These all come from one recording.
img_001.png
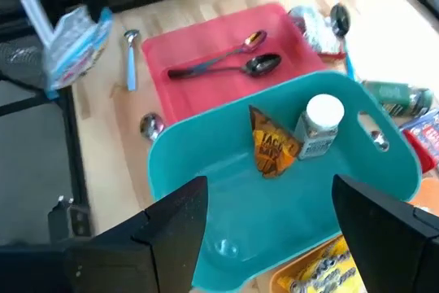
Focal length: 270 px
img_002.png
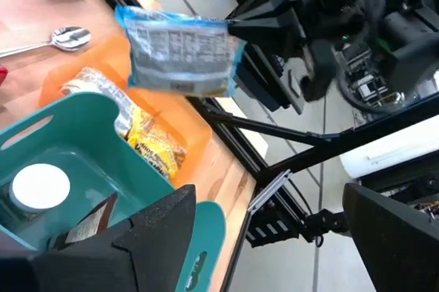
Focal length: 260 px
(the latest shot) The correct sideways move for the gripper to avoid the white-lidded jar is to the right.
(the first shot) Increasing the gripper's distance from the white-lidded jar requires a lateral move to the left.
